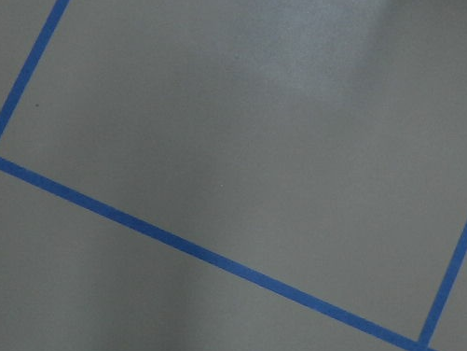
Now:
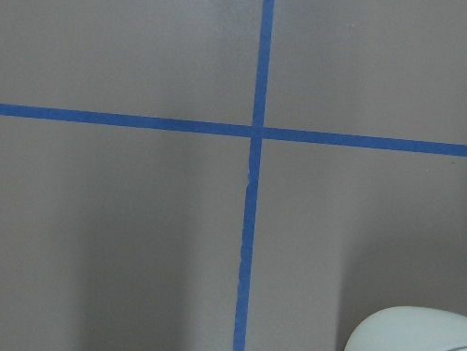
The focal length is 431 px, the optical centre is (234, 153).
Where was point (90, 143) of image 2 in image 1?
[255, 307]
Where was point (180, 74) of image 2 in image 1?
[364, 266]
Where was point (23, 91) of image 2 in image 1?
[205, 232]
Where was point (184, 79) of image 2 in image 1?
[366, 273]
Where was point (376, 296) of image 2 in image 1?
out of view
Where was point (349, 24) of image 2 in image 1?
out of view
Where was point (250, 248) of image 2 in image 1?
out of view
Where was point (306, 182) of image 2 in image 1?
out of view
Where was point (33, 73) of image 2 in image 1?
[220, 216]
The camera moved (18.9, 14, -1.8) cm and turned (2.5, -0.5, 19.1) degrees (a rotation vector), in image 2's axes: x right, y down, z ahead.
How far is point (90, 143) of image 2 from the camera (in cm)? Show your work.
Match in image 1: (255, 307)
Lens distortion: small
Without the rotation = (255, 307) rotated by (-2.5, 0.5, -19.1) degrees = (312, 312)
Parallax in x = 312 - 90 = 222 px
Pixels from centre = 312 - 234 = 78 px
Depth = (focal length * move right - pixels from centre * move ahead) / parallax = (431 * 18.9 - 78 * (-1.8)) / 222 = (8145.9 - (-140.4)) / 222 = 8286.3 / 222 = 37.3 cm
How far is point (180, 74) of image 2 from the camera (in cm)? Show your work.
Match in image 1: (364, 266)
Lens distortion: small
Without the rotation = (364, 266) rotated by (-2.5, 0.5, -19.1) degrees = (403, 236)
Parallax in x = 403 - 180 = 223 px
Pixels from centre = 403 - 234 = 169 px
Depth = (focal length * move right - pixels from centre * move ahead) / parallax = (431 * 18.9 - 169 * (-1.8)) / 223 = (8145.9 - (-304.2)) / 223 = 8450.1 / 223 = 37.9 cm
